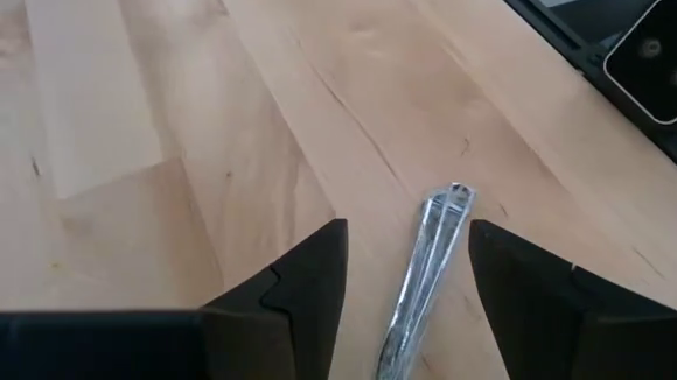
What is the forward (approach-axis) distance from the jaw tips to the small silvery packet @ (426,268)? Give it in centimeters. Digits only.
2.0
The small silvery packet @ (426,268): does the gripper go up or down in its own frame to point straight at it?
down
